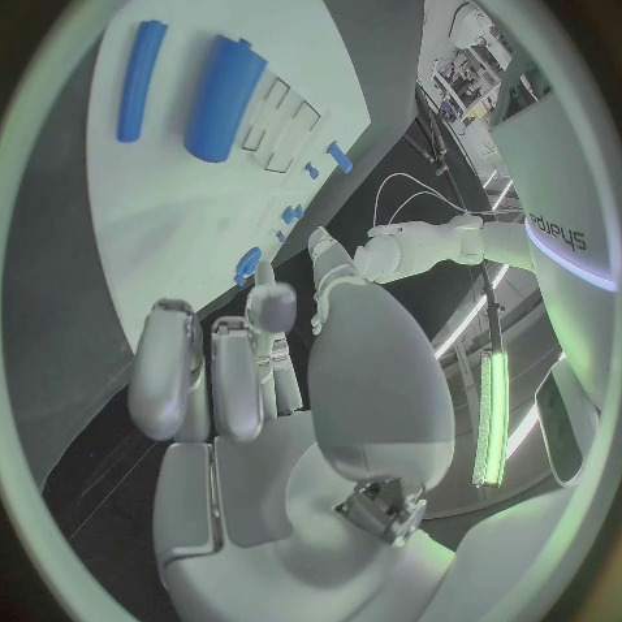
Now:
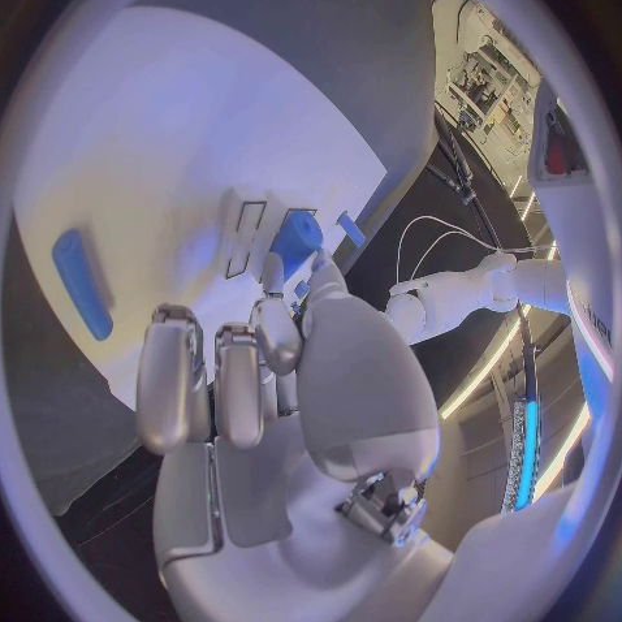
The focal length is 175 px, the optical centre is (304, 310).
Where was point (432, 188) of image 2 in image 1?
[409, 156]
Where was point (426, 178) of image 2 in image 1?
[403, 148]
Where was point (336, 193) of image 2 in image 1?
[331, 118]
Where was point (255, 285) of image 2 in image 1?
[254, 185]
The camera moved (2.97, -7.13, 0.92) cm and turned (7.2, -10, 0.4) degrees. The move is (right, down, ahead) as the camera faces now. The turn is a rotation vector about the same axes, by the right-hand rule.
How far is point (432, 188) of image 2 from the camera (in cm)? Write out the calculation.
Match in image 1: (409, 156)
Lens distortion: too large to triangulate
Estimated depth ≈ 49.7 cm
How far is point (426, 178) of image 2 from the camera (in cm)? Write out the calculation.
Match in image 1: (403, 148)
Lens distortion: too large to triangulate
Estimated depth ≈ 49.8 cm
